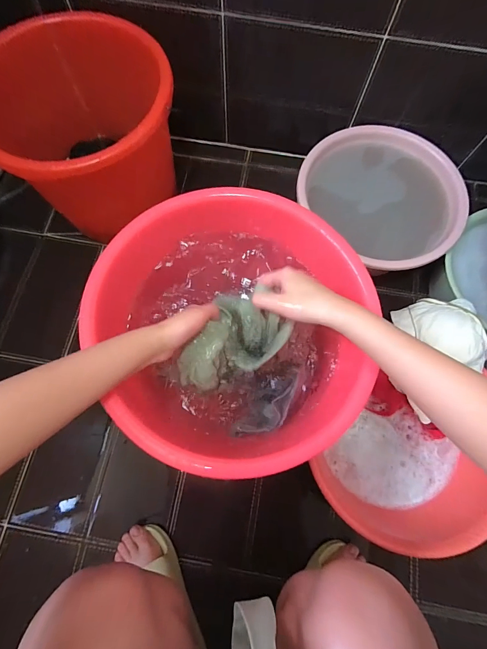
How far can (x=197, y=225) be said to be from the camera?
0.475m

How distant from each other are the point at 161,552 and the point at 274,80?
0.979 meters

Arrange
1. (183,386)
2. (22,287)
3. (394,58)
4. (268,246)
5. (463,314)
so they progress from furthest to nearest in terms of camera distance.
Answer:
1. (22,287)
2. (394,58)
3. (463,314)
4. (268,246)
5. (183,386)

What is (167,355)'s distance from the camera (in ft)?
1.208

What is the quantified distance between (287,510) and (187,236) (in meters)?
0.638

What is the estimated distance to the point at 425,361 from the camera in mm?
282

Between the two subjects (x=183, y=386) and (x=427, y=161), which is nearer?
(x=183, y=386)

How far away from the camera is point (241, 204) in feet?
1.501

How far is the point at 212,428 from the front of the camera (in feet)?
1.485

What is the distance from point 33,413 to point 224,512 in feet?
2.052

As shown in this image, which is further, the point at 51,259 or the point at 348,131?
the point at 51,259

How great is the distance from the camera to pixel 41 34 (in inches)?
19.97

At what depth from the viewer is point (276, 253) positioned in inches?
19.25

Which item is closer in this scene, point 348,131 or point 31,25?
point 31,25

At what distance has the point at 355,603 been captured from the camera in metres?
0.250

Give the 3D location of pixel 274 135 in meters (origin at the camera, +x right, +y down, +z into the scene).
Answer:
(0.077, -0.474, 0.785)

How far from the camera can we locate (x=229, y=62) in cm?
67.2

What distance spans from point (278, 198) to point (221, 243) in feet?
0.364

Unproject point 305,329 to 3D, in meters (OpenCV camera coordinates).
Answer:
(0.093, 0.007, 0.473)

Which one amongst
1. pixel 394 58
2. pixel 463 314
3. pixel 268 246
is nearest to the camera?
pixel 268 246

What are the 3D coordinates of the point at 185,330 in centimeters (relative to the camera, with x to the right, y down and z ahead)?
(-7.0, 0.8, 37.5)

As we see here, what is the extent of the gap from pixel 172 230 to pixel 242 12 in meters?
0.473
